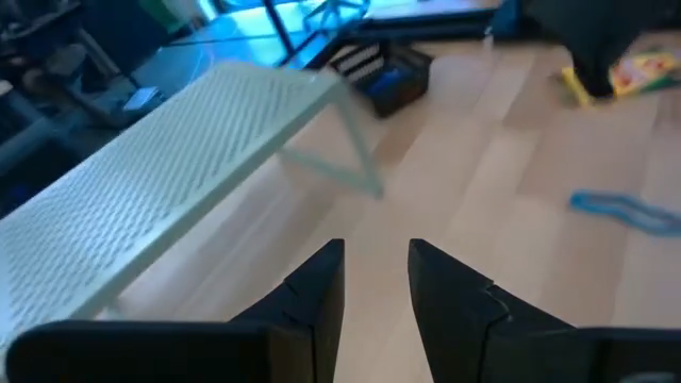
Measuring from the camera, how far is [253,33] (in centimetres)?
366.4

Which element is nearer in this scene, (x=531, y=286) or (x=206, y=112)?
(x=531, y=286)

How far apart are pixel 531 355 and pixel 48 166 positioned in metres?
3.120

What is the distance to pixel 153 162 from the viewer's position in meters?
0.322

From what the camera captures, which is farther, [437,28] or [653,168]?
[437,28]

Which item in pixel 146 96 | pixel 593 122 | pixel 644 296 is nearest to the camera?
pixel 644 296

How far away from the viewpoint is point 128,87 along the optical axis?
11.862ft

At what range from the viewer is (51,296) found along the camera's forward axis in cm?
23.7

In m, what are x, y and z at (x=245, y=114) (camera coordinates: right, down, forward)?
(-0.092, -0.075, 0.321)

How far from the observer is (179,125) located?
1.174 ft

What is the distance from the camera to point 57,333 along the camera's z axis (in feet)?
0.114

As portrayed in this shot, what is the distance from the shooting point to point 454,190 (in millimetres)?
375

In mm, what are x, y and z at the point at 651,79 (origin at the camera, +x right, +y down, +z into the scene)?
(335, -126, 370)

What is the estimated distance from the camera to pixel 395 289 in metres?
0.322

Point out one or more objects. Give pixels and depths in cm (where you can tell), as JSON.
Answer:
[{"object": "pale green perforated riser", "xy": [161, 181], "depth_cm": 29.3}, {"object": "yellow-green card box", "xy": [628, 75], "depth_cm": 38.6}, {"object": "black basket", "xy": [383, 77]}, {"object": "blue rubber band", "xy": [623, 207]}]

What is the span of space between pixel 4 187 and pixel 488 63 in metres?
2.808

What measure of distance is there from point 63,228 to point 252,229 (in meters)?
0.195

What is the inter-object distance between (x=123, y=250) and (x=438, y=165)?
324 millimetres
